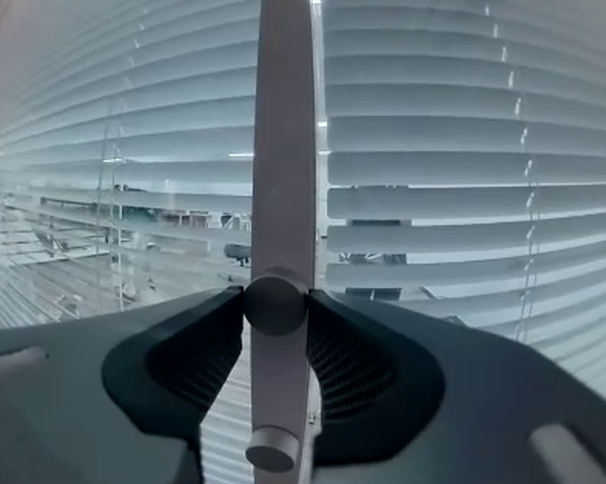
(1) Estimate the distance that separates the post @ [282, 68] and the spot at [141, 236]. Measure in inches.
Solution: around 7.0in
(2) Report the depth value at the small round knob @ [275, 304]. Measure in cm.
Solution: around 11.4cm
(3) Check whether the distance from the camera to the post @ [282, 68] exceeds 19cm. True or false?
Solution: false
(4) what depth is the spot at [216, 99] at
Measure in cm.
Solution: around 14.4cm
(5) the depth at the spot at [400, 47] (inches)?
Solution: around 4.7in
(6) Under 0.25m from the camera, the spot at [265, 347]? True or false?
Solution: true
